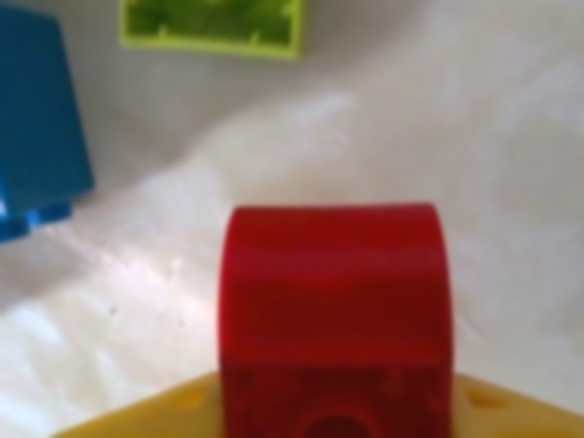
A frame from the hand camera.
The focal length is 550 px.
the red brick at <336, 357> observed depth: 7.9 cm
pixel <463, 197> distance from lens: 11.7 cm
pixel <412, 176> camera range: 11.8 cm
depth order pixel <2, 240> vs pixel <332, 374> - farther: Pixel <2, 240>
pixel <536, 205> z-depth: 11.6 cm
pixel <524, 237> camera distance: 11.8 cm
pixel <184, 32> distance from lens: 10.8 cm
